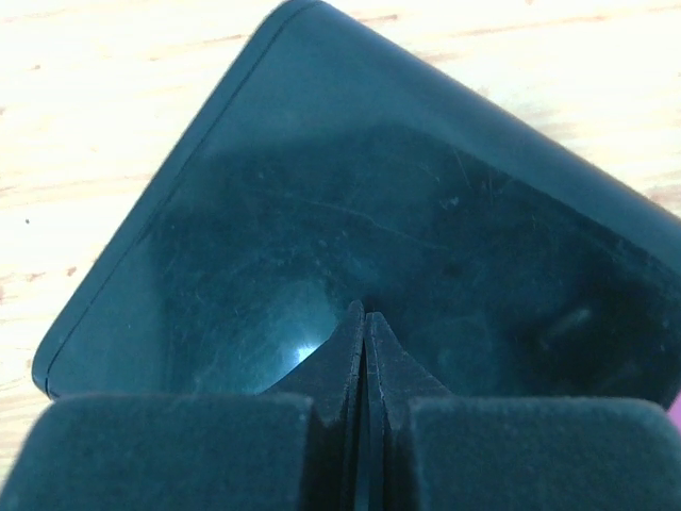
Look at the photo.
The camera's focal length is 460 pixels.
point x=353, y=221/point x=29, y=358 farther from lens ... Point x=29, y=358.
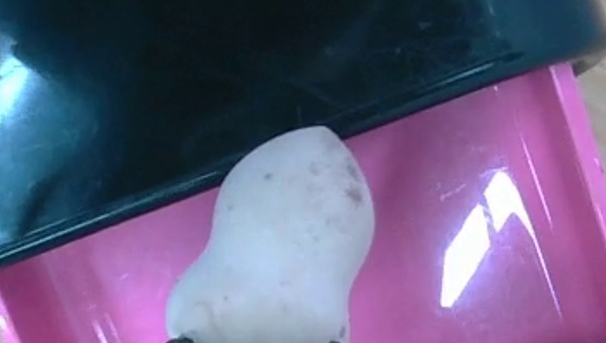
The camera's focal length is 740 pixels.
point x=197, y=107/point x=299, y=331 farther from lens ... Point x=197, y=107.
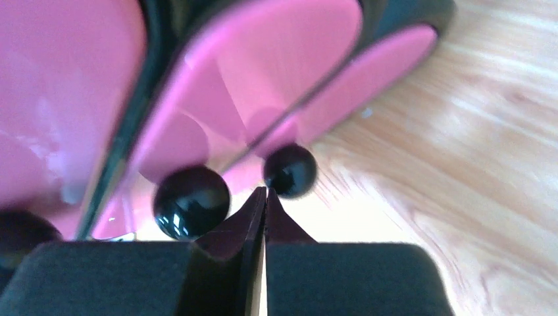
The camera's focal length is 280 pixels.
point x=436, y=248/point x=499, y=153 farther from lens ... Point x=436, y=248.
